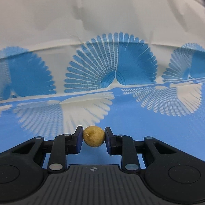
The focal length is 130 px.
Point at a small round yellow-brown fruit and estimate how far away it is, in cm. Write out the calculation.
Location: (93, 136)
Edges: (94, 125), (94, 147)
Size in pixels = 147 - 125 = 22 px
Actual size ≈ 2.3 cm
Distance = focal length * actual size / size in pixels = 130 * 2.3 / 22 = 13.6 cm
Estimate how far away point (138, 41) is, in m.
0.305
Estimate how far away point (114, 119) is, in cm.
26.7
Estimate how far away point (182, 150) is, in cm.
18.4
